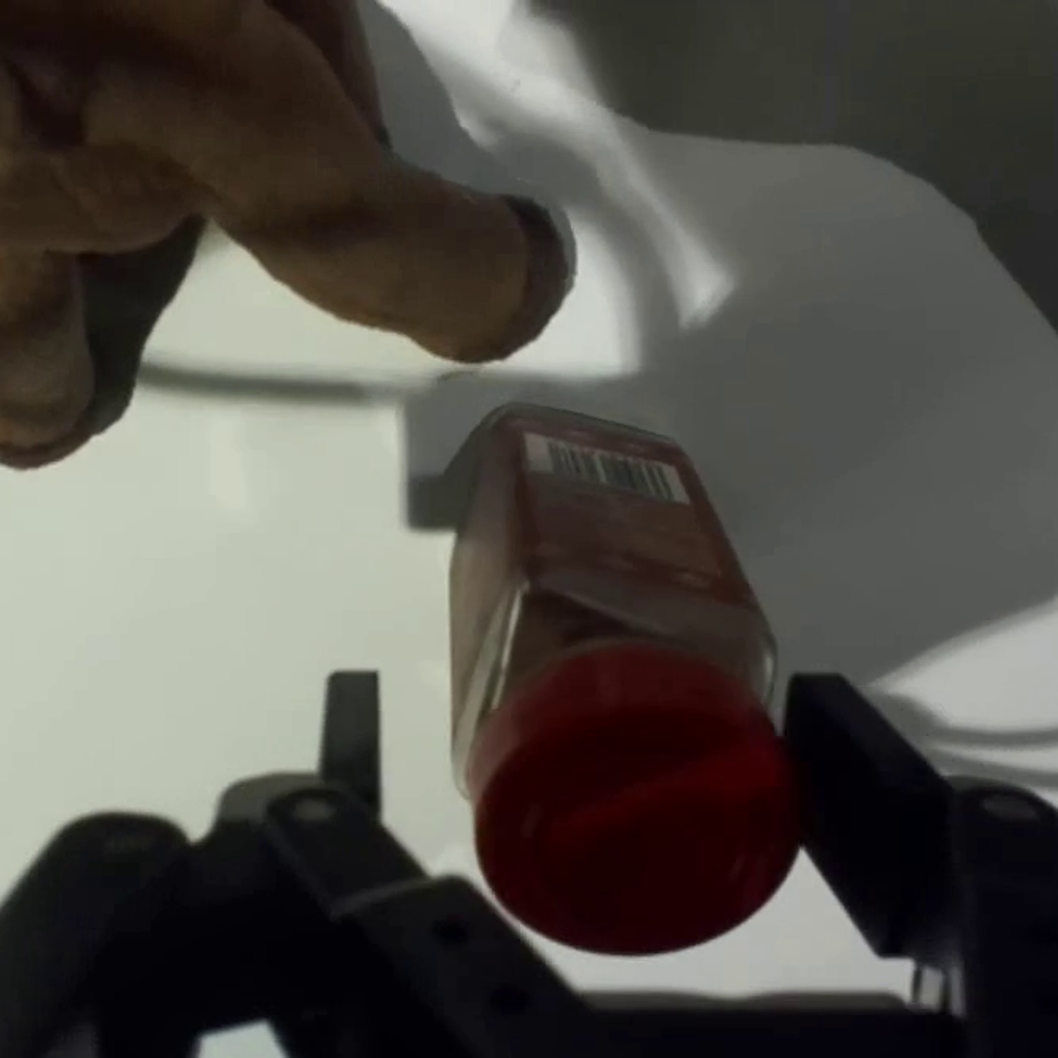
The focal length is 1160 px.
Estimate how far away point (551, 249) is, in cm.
21.3
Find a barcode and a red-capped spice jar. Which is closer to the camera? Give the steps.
Barcode: at (597, 465), depth ≈ 21.6 cm
Red-capped spice jar: at (617, 755), depth ≈ 15.5 cm
Comparison: 15.5 < 21.6
Closer to the camera: red-capped spice jar
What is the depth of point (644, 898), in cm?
16.1
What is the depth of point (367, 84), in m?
0.200
